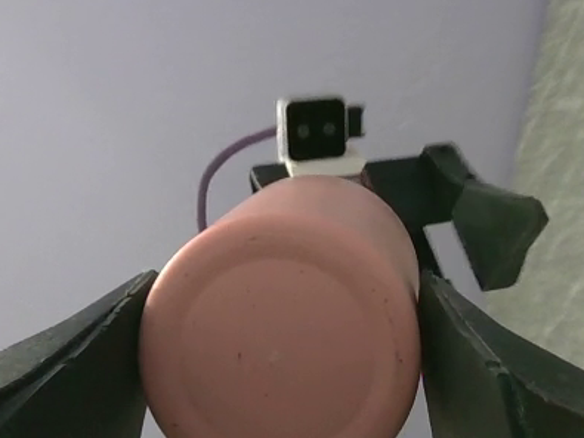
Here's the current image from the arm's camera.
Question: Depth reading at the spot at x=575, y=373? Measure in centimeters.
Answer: Roughly 8.3 cm.

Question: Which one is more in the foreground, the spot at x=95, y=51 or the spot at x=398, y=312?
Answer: The spot at x=398, y=312.

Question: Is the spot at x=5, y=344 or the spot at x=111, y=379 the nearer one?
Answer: The spot at x=111, y=379 is closer.

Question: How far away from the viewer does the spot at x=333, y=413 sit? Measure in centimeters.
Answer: The camera is 11.7 cm from the spot at x=333, y=413.

